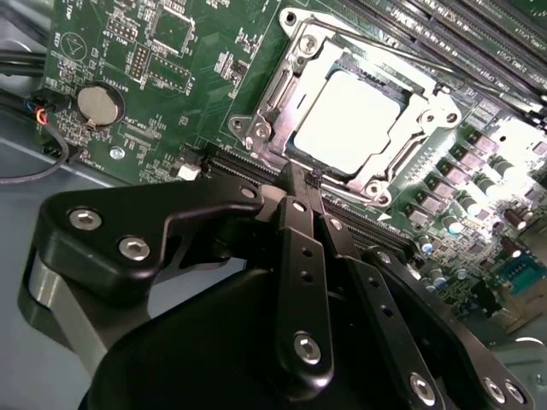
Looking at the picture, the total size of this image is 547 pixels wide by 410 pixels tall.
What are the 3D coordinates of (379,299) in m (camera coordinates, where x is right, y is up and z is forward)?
(0.028, -0.025, 0.087)

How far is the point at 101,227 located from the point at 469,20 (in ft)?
0.546

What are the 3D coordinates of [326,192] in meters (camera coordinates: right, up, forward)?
(0.031, 0.006, 0.197)

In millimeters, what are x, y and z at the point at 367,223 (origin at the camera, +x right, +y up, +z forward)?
(57, -12, 205)

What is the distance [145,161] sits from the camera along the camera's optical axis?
19.0 cm

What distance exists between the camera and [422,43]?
0.151 m

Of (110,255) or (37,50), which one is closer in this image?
(110,255)

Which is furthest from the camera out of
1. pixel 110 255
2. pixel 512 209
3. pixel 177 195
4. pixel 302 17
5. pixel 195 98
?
pixel 512 209

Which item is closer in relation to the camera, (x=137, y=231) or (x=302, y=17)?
(x=137, y=231)

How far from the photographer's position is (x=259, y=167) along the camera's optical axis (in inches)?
7.43

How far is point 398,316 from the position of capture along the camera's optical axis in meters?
0.084

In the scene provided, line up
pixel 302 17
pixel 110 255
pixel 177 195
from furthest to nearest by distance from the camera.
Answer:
pixel 302 17
pixel 177 195
pixel 110 255

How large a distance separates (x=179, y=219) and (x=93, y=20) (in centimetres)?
12.5

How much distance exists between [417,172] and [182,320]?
6.37 inches

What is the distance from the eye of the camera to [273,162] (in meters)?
0.185

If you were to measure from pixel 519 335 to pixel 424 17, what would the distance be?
0.195 metres

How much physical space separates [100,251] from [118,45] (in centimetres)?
13.1

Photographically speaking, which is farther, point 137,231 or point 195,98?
point 195,98

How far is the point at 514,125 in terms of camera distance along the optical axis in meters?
0.172

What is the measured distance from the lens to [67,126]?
0.181m

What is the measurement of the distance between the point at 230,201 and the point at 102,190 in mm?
35

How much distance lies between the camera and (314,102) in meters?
0.162

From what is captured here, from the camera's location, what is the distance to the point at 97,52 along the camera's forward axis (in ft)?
0.526
